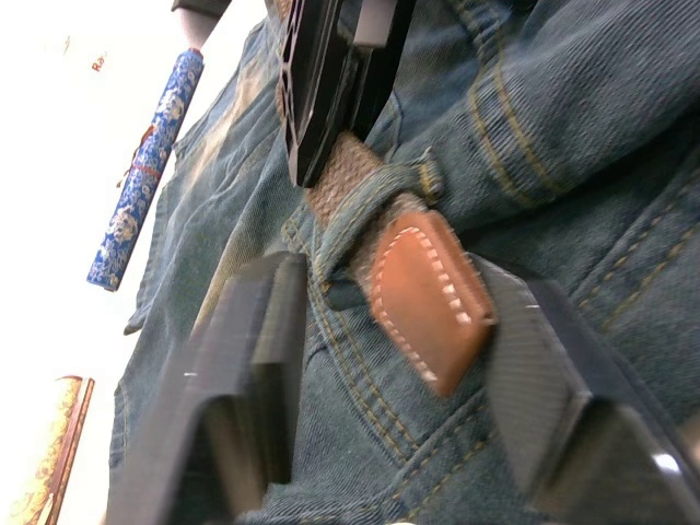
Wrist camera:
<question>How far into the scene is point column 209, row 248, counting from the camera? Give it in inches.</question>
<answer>11.6 inches</answer>
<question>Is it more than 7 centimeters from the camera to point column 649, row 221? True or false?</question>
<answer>true</answer>
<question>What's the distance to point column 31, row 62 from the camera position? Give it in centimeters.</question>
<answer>67.6 centimeters</answer>
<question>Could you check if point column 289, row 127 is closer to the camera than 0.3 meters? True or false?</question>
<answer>true</answer>
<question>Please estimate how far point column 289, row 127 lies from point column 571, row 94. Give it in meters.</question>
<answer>0.098 meters</answer>
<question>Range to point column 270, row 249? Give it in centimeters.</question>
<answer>23.3 centimeters</answer>
